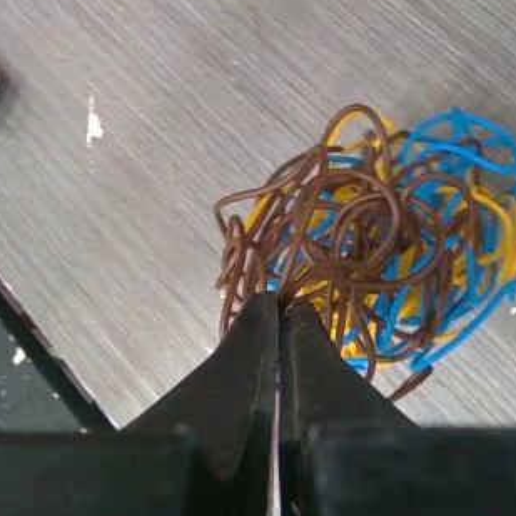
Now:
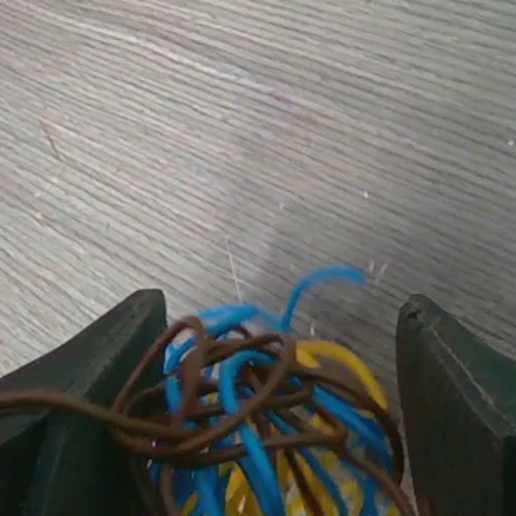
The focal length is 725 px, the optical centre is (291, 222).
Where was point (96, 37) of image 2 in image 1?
out of view
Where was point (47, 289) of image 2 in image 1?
[227, 139]
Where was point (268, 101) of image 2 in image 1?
[457, 64]
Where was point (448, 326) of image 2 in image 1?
on the gripper
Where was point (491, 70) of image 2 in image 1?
out of view
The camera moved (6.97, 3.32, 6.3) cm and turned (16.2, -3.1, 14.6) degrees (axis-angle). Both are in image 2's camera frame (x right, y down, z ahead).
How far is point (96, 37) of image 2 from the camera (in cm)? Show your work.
Same point in image 1: out of view, so can't triangulate
Depth by eye ≈ 22.2 cm
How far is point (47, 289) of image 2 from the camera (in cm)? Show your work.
Same point in image 1: (227, 139)
Lens distortion: small
Corrected for the turn = (227, 139) rotated by (-16.2, 3.1, -14.6) degrees = (273, 357)
Shift in x = 273 - 47 = 226 px
Pixels from centre = 273 - 291 = -18 px
Depth = (focal length · move right - pixels from centre · move ahead) / shift = (725 · 6.97 - (-18) · 6.3) / 226 = (5053.25 - (-113.4)) / 226 = 5166.65 / 226 = 22.9 cm
